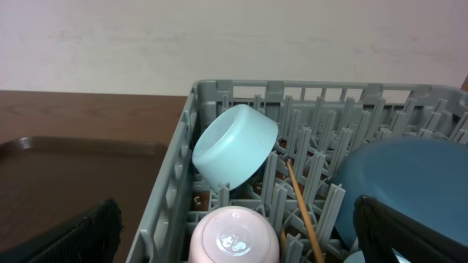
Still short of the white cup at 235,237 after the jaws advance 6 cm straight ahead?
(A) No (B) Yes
(A)
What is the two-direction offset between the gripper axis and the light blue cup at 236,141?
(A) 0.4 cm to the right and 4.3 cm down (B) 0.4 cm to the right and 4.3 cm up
(A)
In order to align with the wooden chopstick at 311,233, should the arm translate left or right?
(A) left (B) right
(B)
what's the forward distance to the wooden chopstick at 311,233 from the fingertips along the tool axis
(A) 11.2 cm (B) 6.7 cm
(A)
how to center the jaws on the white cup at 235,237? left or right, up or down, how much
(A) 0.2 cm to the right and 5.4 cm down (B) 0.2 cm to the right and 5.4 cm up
(A)
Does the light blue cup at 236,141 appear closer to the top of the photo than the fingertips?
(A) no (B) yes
(B)
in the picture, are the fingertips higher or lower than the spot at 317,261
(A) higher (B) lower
(A)
